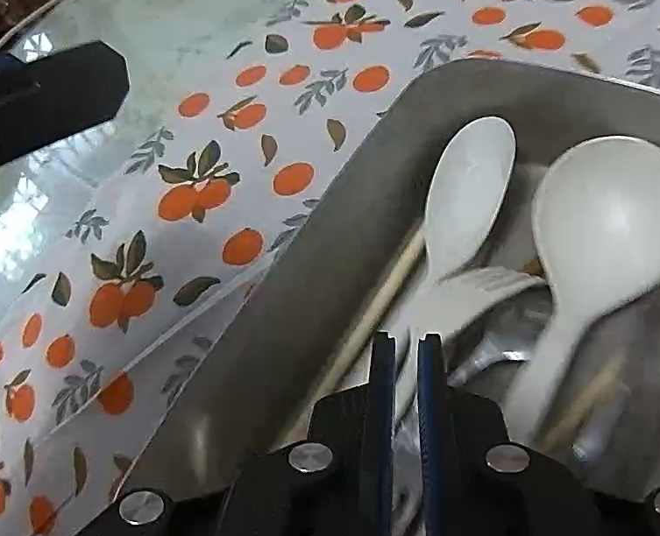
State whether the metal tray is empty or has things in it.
Has utensils in it
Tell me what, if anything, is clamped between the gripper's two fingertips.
Nothing appears to be clamped between the gripper's fingertips.
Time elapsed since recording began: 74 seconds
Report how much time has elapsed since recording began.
74 seconds
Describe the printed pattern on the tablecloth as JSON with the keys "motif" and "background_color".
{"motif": "orange fruits and leaves", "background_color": "white"}
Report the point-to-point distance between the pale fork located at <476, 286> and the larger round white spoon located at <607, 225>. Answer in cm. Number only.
4.9
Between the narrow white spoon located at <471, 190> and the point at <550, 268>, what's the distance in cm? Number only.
4.2
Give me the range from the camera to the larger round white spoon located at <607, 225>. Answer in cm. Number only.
16.2
